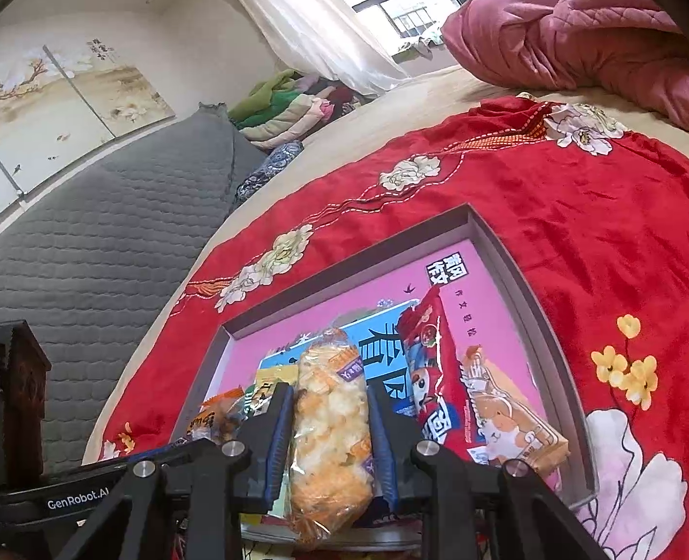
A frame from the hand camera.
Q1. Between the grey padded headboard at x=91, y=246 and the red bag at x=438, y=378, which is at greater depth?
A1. The grey padded headboard.

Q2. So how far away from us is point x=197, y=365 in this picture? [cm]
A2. Roughly 34.5 centimetres.

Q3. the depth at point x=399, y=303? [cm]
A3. Roughly 23.5 centimetres.

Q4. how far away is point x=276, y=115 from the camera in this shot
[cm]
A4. Roughly 161.7 centimetres.

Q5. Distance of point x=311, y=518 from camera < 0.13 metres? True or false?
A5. True.

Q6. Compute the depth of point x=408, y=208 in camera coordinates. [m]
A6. Roughly 0.335 metres.

